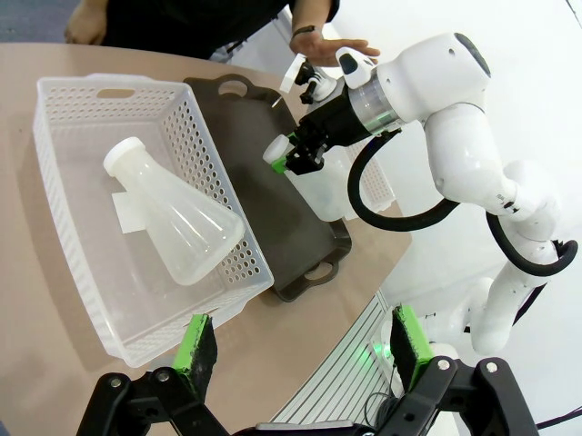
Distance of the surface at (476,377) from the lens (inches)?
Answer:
3.6 in
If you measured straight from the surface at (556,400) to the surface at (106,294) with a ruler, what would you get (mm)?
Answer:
2085 mm
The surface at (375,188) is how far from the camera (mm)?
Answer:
905 mm
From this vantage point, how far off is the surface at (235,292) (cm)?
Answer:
41.7 cm
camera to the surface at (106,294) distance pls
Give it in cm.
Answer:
30.5 cm
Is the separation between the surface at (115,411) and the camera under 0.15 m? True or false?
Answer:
true
